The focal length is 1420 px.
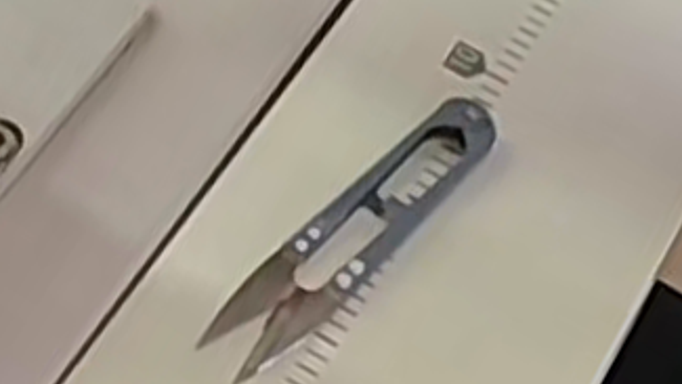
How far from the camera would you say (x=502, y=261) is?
393 mm

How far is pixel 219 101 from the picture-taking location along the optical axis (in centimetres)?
39.3

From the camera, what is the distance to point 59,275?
36.0 centimetres

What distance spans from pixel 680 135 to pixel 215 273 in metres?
0.151

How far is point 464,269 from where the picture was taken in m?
0.386

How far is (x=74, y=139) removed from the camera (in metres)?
0.376

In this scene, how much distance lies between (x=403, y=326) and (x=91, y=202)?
8.8 cm

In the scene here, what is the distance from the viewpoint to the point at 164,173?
1.249 ft

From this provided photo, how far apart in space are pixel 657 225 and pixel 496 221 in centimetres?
5.0

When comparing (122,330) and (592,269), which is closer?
(122,330)

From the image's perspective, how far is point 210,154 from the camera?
38.7 cm

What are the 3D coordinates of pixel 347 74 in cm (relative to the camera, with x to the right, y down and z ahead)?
(0.2, -3.4, 40.9)

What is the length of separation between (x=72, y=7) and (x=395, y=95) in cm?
9.5

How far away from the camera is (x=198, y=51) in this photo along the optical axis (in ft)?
1.303

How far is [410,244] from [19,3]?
0.126 m

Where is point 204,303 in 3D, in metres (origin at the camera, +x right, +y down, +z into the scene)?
(-0.035, 0.029, 0.367)

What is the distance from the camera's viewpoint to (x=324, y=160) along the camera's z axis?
0.392m

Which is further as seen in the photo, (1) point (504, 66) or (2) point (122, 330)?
(1) point (504, 66)

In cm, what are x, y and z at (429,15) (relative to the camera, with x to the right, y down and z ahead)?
(2.6, -5.2, 42.2)

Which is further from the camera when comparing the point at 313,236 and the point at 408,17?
the point at 408,17

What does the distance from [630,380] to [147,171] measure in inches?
9.68
